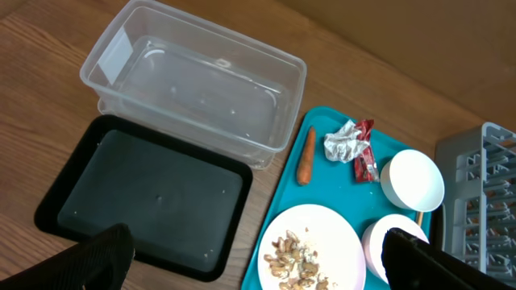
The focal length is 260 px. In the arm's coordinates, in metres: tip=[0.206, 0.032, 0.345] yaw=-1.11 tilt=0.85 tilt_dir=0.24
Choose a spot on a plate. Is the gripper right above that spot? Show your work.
Plate: pixel (323, 230)
Where the gripper would land: (203, 243)
Error right in the picture ≈ 0.205 m
Error up in the picture ≈ 0.024 m
Picture right, in the arm's axes = (cos(yaw), sin(yaw)) = (cos(-1.11), sin(-1.11)) = (0.445, -0.896)
Picture up, in the arm's axes = (-sin(yaw), cos(yaw)) = (0.896, 0.445)
Move = error right · picture right + error up · picture up = 0.205 · (0.445, -0.896) + 0.024 · (0.896, 0.445) = (0.113, -0.173) m
Target = tip + move = (0.206, 0.032) + (0.113, -0.173) = (0.319, -0.141) m
Distance to move = √(0.113² + (-0.173)²) = 0.207 m
Lined up (within 0.02 m)? 0.207 ≥ 0.02, so no
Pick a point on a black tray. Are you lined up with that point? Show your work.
Black tray: pixel (140, 180)
Where the gripper would land: (203, 243)
Error right in the picture ≈ -0.110 m
Error up in the picture ≈ 0.096 m
Picture right, in the arm's axes = (cos(yaw), sin(yaw)) = (cos(-1.11), sin(-1.11)) = (0.445, -0.896)
Picture up, in the arm's axes = (-sin(yaw), cos(yaw)) = (0.896, 0.445)
Move = error right · picture right + error up · picture up = -0.110 · (0.445, -0.896) + 0.096 · (0.896, 0.445) = (0.037, 0.141) m
Target = tip + move = (0.206, 0.032) + (0.037, 0.141) = (0.243, 0.173) m
Distance to move = √(0.037² + 0.141²) = 0.146 m
Lined up (within 0.02 m)? 0.146 ≥ 0.02, so no
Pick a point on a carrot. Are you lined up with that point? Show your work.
Carrot: pixel (309, 151)
Where the gripper would land: (203, 243)
Error right in the picture ≈ 0.181 m
Error up in the picture ≈ 0.166 m
Picture right, in the arm's axes = (cos(yaw), sin(yaw)) = (cos(-1.11), sin(-1.11)) = (0.445, -0.896)
Picture up, in the arm's axes = (-sin(yaw), cos(yaw)) = (0.896, 0.445)
Move = error right · picture right + error up · picture up = 0.181 · (0.445, -0.896) + 0.166 · (0.896, 0.445) = (0.229, -0.088) m
Target = tip + move = (0.206, 0.032) + (0.229, -0.088) = (0.435, -0.056) m
Distance to move = √(0.229² + (-0.088)²) = 0.245 m
Lined up (within 0.02 m)? 0.245 ≥ 0.02, so no
